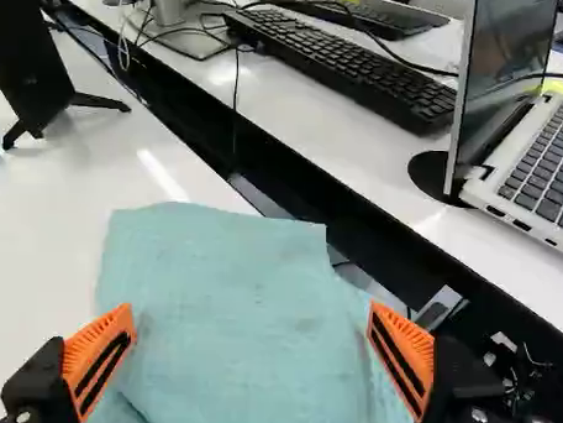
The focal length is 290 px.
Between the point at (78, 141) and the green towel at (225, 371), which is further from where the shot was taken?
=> point at (78, 141)
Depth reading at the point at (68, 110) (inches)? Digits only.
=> 15.3
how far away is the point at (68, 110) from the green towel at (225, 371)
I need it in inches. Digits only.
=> 16.5
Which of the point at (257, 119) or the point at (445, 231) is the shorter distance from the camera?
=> point at (445, 231)
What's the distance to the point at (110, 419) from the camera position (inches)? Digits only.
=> 5.3
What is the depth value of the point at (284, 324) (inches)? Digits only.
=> 6.8
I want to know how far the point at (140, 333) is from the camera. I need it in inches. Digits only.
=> 6.3
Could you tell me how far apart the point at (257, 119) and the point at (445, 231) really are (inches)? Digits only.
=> 9.7
